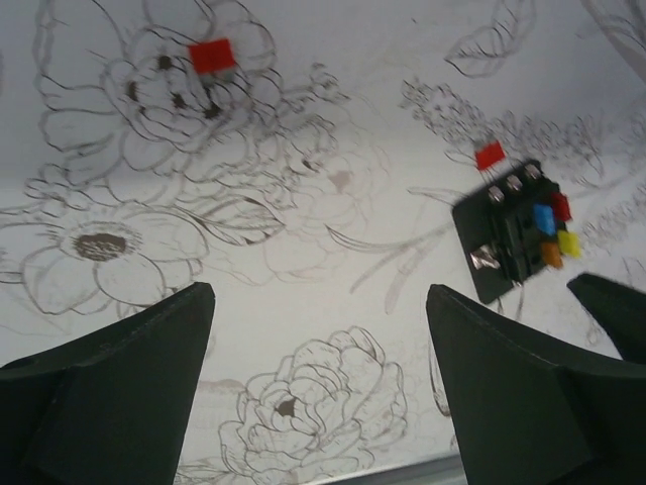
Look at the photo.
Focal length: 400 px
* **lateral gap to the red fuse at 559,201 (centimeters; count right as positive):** 15.5
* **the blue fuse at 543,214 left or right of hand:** right
